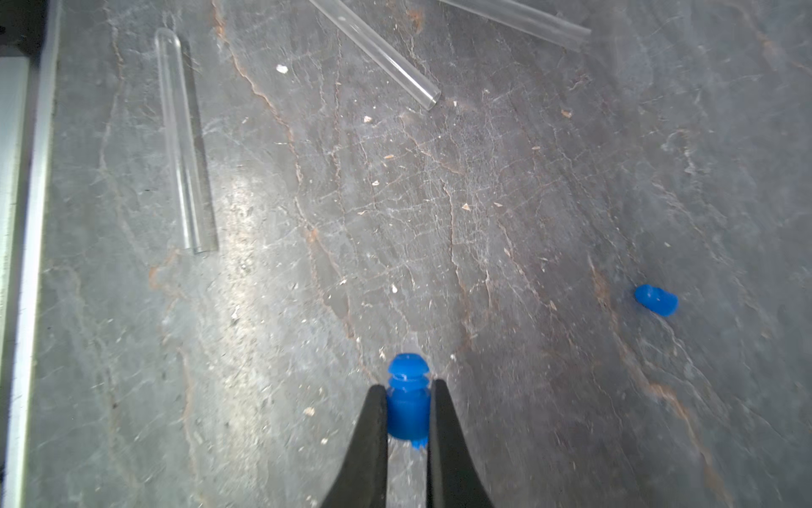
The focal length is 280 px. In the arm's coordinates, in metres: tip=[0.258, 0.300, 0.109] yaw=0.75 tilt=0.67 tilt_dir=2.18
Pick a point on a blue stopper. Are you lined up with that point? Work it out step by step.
Blue stopper: at (407, 400)
Spot straight below the gripper: (401, 408)
Gap right in the image ≈ 0.000 m
Gap up in the image ≈ 0.004 m
Image right, in the arm's axes = (cos(yaw), sin(yaw)) = (cos(0.75), sin(0.75)) = (0.732, 0.682)
Image up, in the arm's axes = (-sin(yaw), cos(yaw)) = (-0.682, 0.732)
Move = gap right · image right + gap up · image up = 0.000 · (0.732, 0.682) + 0.004 · (-0.682, 0.732) = (-0.003, 0.003) m
Target = tip + move = (0.258, 0.300) + (-0.003, 0.003) = (0.255, 0.303) m
Distance to move = √((-0.003)² + 0.003²) = 0.004 m
Lined up (within 0.02 m)? 0.004 < 0.02, so yes
